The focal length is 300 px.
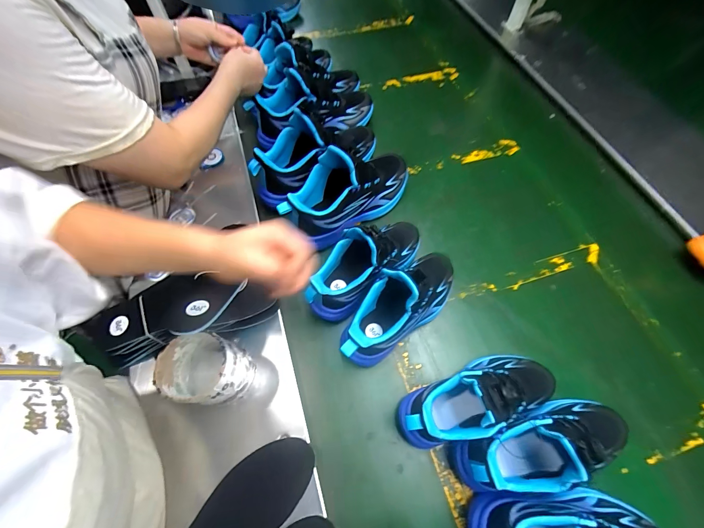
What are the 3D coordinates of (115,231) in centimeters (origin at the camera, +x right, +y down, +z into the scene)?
(-22.5, -3.1, 29.0)

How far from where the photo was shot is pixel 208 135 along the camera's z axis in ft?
1.56

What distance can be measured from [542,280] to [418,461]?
38.4 centimetres

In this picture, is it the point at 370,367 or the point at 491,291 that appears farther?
the point at 491,291

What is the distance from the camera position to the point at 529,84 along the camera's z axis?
847 mm

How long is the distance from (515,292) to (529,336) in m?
0.08

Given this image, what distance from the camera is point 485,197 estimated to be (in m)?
0.66

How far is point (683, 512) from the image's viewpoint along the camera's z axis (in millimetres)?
410

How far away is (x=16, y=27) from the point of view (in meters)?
0.25

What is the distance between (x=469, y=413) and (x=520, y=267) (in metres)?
0.29

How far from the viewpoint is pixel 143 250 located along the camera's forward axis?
0.29 metres

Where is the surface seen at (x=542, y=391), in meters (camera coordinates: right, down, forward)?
(0.268, 0.179, 0.426)

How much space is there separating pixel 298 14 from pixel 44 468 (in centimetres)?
133.2

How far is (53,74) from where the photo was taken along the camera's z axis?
276 mm

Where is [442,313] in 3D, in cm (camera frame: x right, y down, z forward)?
(16.0, 8.7, 53.5)

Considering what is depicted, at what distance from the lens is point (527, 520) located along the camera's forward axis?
1.105 feet

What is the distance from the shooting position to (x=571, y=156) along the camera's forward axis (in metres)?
0.76

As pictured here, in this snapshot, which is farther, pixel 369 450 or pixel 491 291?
pixel 491 291

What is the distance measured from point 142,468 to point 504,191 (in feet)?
2.50

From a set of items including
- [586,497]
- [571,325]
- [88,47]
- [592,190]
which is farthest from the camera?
[592,190]

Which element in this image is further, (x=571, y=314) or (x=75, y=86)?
(x=571, y=314)

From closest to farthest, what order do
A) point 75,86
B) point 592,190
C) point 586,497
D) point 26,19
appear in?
point 26,19 → point 75,86 → point 586,497 → point 592,190

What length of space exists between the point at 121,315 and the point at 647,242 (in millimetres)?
999
